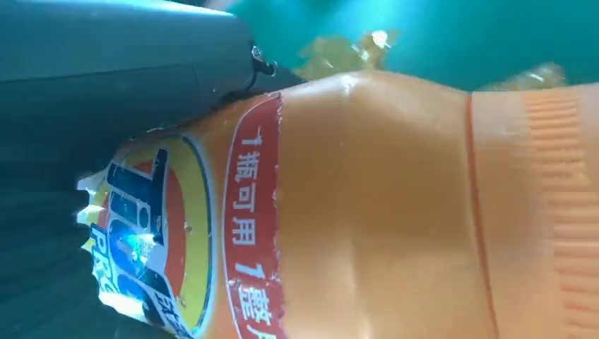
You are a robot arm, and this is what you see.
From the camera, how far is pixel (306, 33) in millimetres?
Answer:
About 359 mm.
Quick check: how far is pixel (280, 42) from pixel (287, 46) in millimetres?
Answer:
About 21 mm.
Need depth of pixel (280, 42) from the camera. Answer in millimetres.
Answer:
About 386 mm.
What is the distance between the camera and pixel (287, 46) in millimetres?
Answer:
About 372 mm.
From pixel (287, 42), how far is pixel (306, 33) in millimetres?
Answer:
About 29 mm.
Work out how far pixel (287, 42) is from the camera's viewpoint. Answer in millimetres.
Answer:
About 375 mm.
